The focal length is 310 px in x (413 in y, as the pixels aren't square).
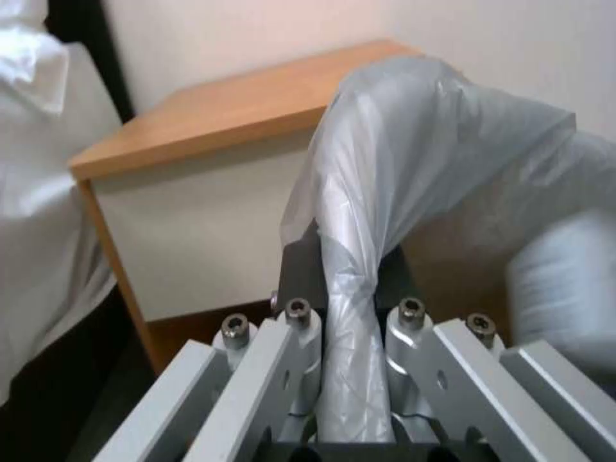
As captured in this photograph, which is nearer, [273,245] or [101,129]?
[273,245]

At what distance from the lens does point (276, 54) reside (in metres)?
0.58

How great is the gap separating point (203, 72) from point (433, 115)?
1.867ft

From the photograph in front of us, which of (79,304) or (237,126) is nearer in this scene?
(237,126)

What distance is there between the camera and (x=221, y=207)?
33.2 cm

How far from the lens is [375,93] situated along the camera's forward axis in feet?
0.39

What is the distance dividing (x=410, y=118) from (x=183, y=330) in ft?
1.47

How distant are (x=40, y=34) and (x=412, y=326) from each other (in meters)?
0.55

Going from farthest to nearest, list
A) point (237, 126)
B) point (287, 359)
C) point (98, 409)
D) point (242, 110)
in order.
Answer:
point (98, 409)
point (242, 110)
point (237, 126)
point (287, 359)

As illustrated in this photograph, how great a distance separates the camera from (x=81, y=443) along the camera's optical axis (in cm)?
41.4

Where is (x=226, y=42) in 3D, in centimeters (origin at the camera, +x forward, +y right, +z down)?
(57.7, -15.0, -26.1)

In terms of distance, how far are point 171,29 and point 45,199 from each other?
0.33 meters

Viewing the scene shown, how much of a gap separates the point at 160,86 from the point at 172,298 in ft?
1.22

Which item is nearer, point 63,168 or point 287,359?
point 287,359

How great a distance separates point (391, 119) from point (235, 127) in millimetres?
196

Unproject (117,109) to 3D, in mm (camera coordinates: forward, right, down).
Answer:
(576, -353, -169)

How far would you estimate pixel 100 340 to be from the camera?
0.45m

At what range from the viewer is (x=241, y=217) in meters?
0.34

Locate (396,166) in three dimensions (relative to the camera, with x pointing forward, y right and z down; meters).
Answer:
(0.117, 0.033, -0.018)

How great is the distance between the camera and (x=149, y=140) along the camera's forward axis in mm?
316

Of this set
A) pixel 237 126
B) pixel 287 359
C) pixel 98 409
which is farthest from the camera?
pixel 98 409

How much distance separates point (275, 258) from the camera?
0.36m

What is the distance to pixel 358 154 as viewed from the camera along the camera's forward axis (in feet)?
0.38
